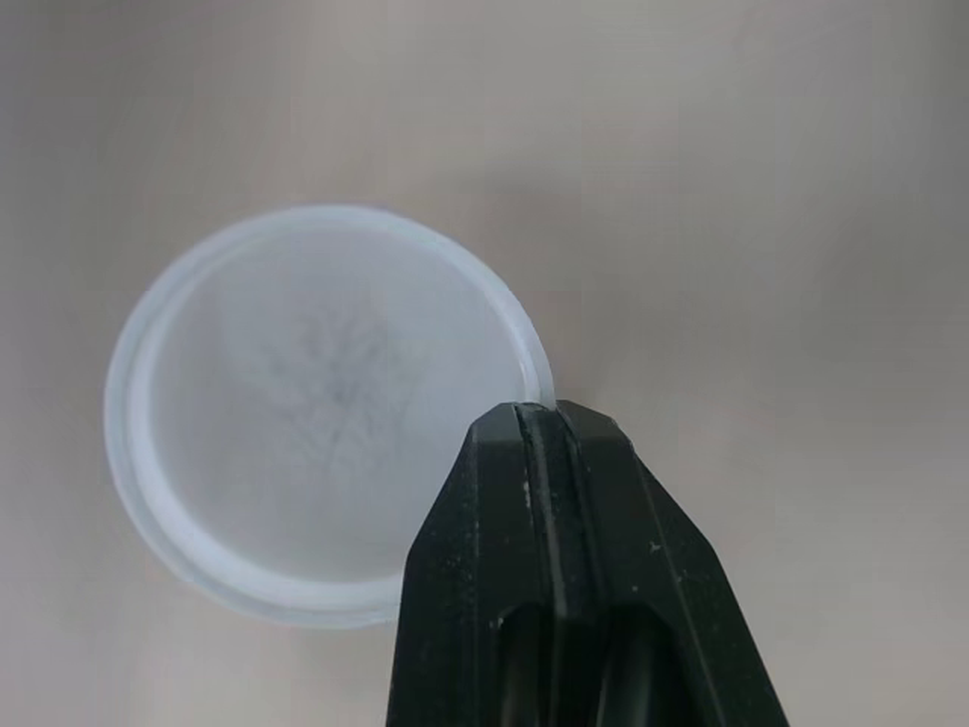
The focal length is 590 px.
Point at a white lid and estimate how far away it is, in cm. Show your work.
Position in the image: (305, 371)
Endpoints: (180, 574), (436, 234)
Size in pixels = sqrt((436 - 180)^2 + (574 - 234)^2) = 426 px
Real size: about 7.1 cm
Distance = focal length * real size / size in pixels = 590 * 7.1 / 426 = 9.8 cm
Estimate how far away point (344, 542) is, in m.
0.108
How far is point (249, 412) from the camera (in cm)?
10.7
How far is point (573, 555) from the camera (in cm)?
6.0
